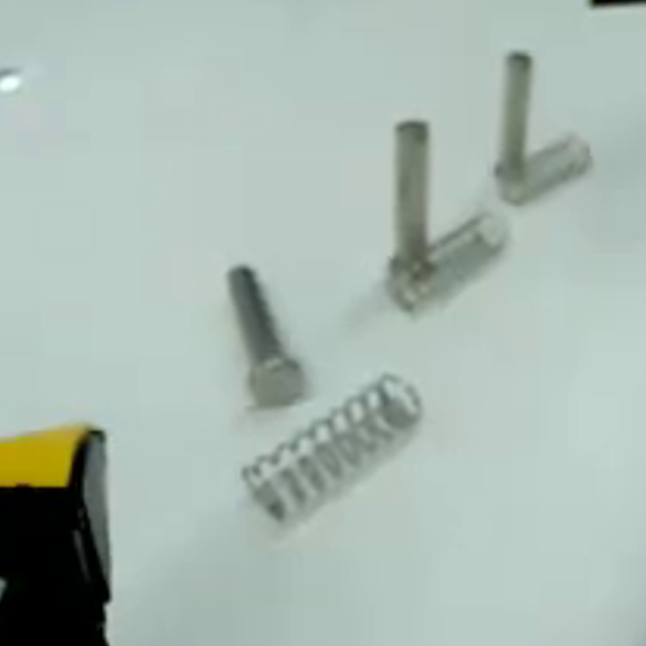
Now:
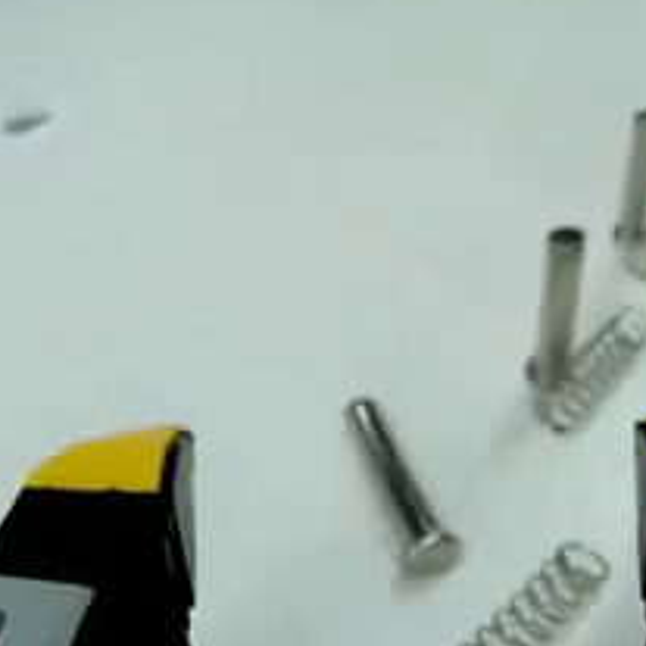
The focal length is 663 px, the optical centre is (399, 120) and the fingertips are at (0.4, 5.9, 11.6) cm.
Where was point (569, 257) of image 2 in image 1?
[416, 148]
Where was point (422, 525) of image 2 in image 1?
[271, 351]
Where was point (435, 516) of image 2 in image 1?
[284, 349]
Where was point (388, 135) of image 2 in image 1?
[314, 92]
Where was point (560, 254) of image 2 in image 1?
[407, 146]
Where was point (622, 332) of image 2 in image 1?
[479, 234]
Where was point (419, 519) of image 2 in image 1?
[270, 347]
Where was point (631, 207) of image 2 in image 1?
[509, 145]
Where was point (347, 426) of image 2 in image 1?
[227, 286]
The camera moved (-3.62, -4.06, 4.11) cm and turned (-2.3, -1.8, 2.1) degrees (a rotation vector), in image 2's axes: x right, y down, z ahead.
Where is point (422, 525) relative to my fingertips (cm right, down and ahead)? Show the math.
Same point in image 1: (271, 351)
Lens distortion: too large to triangulate
Depth by eye ≈ 15.1 cm
Right of the camera ≈ 0.6 cm
Down from the camera ≈ 10.7 cm
From the fingertips = (right, down, depth) − fingertips = (0.6, 10.7, 15.1) − (0.4, 5.9, 11.6) = (0.2, 4.8, 3.5) cm
Between the fingers? no
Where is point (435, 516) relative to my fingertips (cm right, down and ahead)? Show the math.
Same point in image 1: (284, 349)
Lens distortion: too large to triangulate
Depth by eye ≈ 15.8 cm
Right of the camera ≈ 1.0 cm
Down from the camera ≈ 10.8 cm
From the fingertips = (right, down, depth) − fingertips = (1.0, 10.8, 15.8) − (0.4, 5.9, 11.6) = (0.6, 4.9, 4.2) cm
Between the fingers? no
